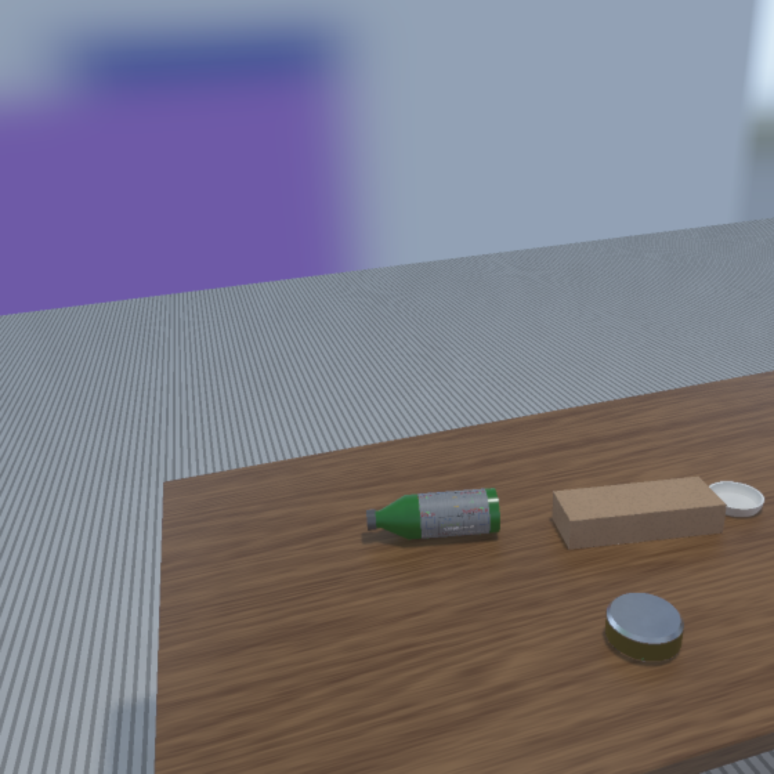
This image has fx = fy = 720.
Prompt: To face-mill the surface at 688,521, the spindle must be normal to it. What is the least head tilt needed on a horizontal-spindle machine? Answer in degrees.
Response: 0

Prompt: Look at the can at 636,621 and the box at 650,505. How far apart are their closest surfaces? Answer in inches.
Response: 5.4

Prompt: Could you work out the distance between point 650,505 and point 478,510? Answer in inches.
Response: 9.5

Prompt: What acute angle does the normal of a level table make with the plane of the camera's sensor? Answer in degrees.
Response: 23

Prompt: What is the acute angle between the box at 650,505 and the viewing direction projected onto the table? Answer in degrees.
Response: 86

